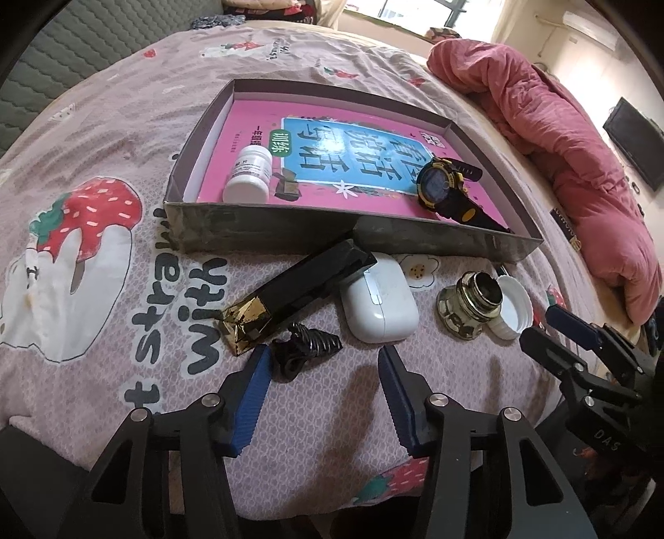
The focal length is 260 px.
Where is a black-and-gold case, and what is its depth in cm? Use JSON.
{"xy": [290, 290], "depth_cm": 11.8}
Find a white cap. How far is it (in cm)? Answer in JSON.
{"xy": [517, 306], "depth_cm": 17.6}
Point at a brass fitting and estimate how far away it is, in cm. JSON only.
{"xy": [469, 306], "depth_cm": 14.1}
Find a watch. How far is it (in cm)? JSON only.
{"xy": [446, 186], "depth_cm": 16.6}
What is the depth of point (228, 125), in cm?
19.7
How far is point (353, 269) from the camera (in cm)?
12.9
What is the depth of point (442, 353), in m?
0.144
